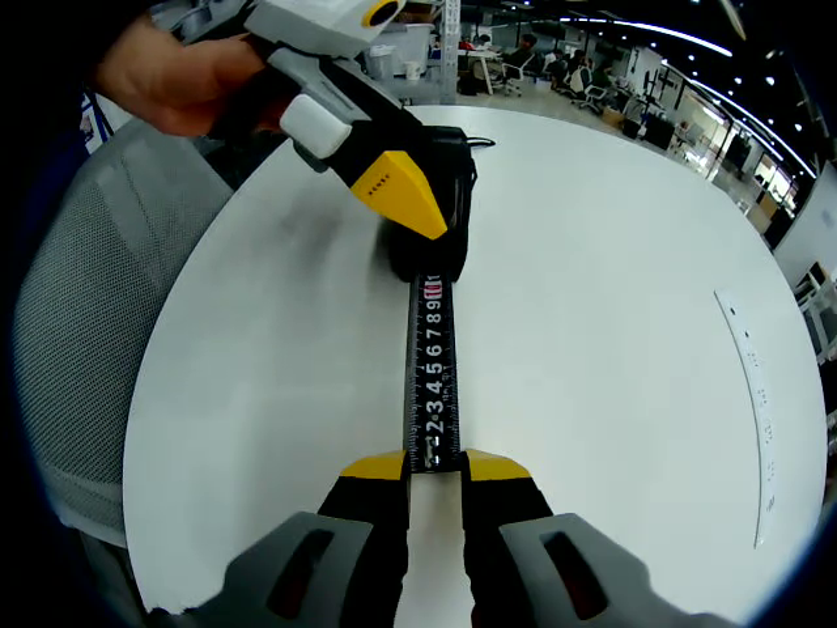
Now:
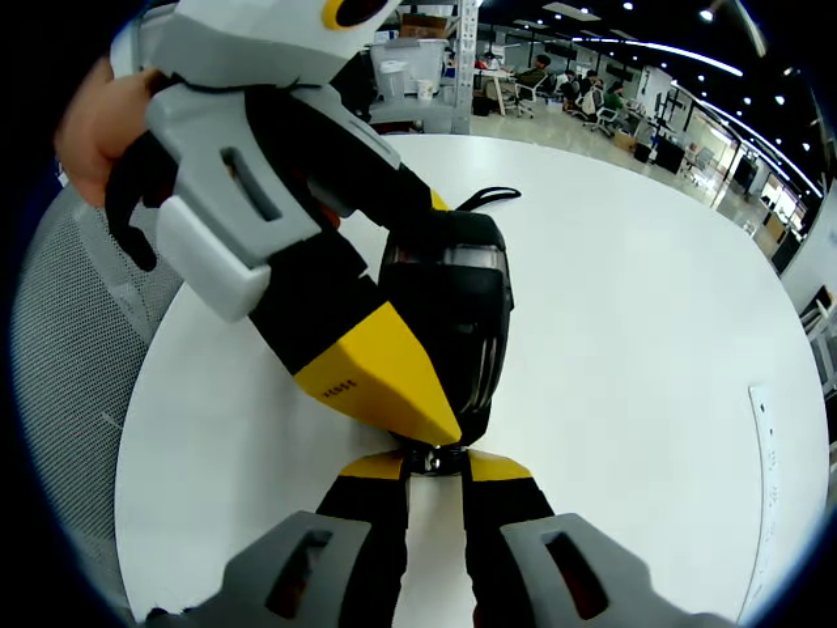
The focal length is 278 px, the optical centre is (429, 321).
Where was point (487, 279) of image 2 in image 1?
[456, 148]
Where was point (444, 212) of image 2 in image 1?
[430, 126]
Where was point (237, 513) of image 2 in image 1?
[264, 366]
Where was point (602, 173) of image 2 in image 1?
[572, 132]
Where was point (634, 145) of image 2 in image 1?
[623, 122]
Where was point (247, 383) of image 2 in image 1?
[282, 269]
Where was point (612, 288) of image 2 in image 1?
[570, 203]
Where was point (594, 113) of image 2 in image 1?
[582, 90]
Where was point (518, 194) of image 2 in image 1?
[495, 142]
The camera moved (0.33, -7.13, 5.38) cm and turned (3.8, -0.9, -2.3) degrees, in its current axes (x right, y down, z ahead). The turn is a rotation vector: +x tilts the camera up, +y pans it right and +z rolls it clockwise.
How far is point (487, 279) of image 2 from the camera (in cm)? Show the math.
In image 1: (456, 148)
Lens distortion: too large to triangulate
Depth ≈ 8.1 cm
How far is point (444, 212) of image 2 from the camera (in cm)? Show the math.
In image 1: (430, 126)
Lens distortion: too large to triangulate
Depth ≈ 9.4 cm
